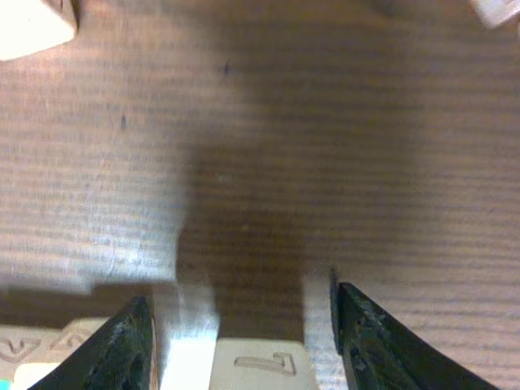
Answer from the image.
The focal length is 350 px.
How far do I shift left or right to line up with the pale yellow-faced cube at pixel (9,28)?
left: 6.4 centimeters

Quick one: depth of the pale yellow-faced cube at pixel (9,28)?
10.0 centimeters

